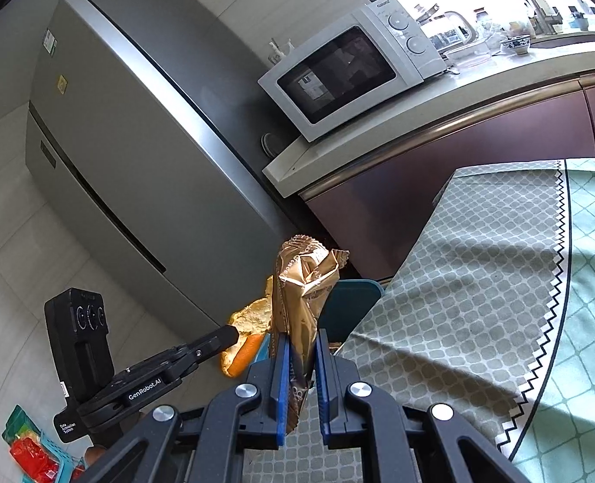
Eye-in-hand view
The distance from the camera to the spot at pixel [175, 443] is 5.4 cm.
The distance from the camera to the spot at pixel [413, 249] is 26.2 cm.
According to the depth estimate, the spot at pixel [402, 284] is 23.3 cm from the camera.
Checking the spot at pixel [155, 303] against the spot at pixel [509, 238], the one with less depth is the spot at pixel [509, 238].
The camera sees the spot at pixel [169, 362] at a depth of 16.9 cm.
